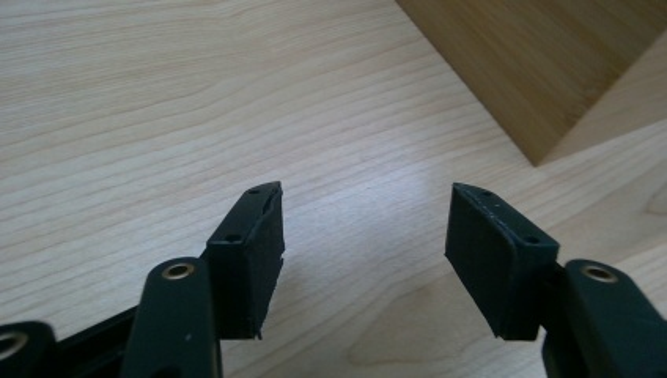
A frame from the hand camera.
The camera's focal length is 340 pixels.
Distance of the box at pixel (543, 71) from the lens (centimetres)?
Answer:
12.4 centimetres.
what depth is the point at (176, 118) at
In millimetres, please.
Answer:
148 millimetres.
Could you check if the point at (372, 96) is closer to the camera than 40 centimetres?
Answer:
Yep.
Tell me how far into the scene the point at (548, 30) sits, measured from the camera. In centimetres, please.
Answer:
11.7 centimetres.
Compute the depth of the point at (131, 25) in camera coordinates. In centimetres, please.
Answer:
17.8 centimetres.
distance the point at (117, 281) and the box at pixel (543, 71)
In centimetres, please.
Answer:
16.6 centimetres.
